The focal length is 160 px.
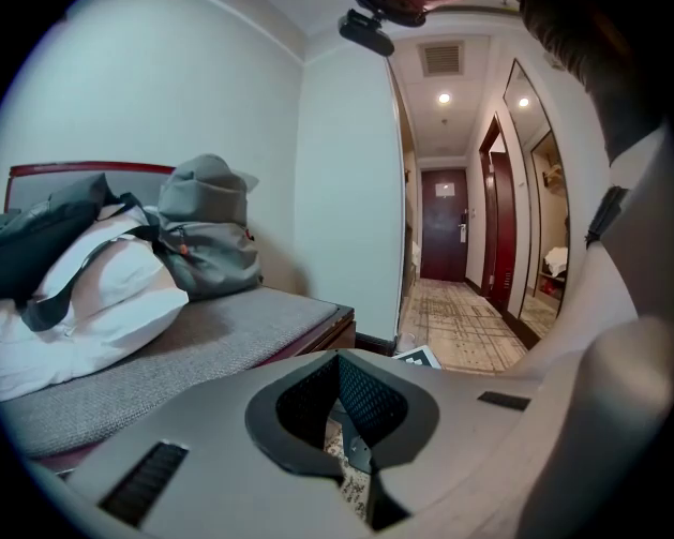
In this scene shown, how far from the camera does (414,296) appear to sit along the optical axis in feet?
5.953

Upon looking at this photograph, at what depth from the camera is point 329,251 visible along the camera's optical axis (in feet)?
2.977

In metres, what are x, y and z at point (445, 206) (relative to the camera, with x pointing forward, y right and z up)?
(2.437, 1.888, 1.102)

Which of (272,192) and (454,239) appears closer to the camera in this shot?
(272,192)

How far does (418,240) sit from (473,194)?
119.5 cm

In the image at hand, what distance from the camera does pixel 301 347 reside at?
0.716ft

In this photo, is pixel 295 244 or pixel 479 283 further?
pixel 479 283

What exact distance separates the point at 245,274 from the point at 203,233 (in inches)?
5.80

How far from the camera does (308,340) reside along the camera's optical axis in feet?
0.774

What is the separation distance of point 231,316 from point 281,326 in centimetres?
10.0

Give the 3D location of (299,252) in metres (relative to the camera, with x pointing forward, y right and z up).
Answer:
(1.012, -0.238, 0.110)

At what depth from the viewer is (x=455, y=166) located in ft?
7.114

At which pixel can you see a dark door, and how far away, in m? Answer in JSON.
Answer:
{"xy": [445, 228], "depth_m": 2.496}

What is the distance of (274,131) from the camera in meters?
0.741

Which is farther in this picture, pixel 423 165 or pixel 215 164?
pixel 423 165

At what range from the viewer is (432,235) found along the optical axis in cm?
262.3

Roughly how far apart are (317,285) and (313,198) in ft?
1.717

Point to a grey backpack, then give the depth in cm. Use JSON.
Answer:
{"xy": [209, 233], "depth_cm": 30.9}

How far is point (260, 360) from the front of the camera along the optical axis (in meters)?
0.175
